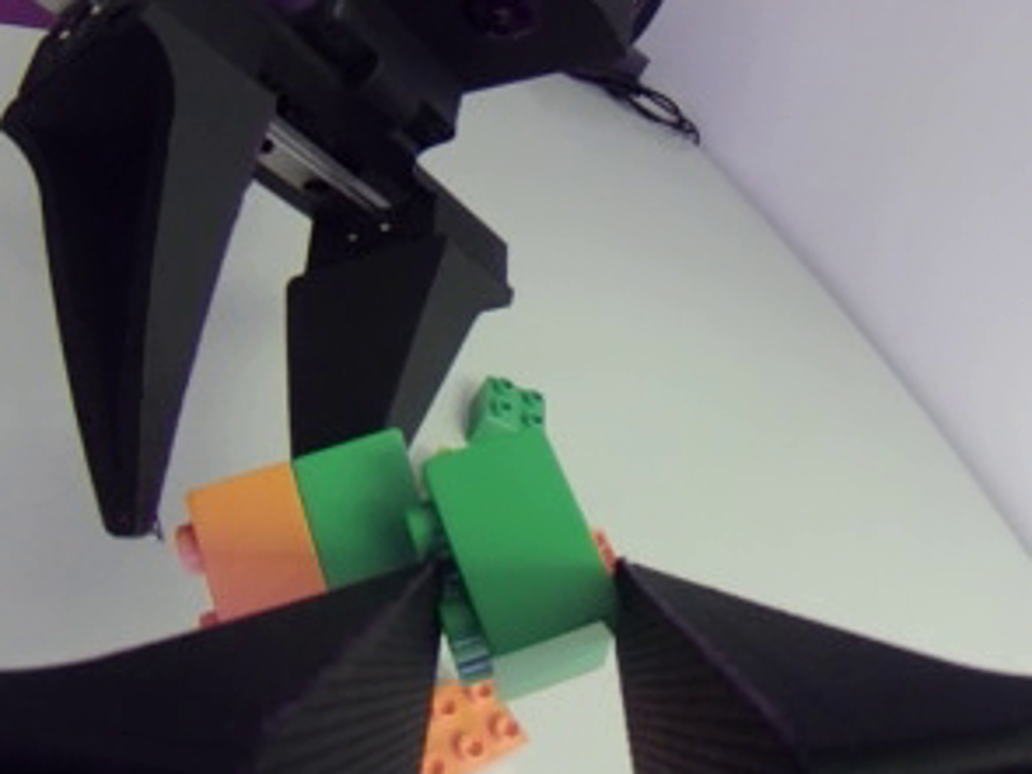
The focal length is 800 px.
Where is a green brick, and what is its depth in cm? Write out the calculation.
Location: (519, 537)
Opposite edges: (480, 442), (559, 633)
Size in pixels = sqrt((559 - 480)^2 + (633 - 442)^2) = 207 px
Actual size ≈ 3.4 cm
Depth = focal length * actual size / size in pixels = 800 * 3.4 / 207 = 13.1 cm
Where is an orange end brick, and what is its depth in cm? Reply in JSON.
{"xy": [246, 516], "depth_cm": 13.6}
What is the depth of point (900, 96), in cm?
74.6
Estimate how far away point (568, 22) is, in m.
0.148
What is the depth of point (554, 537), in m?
0.123
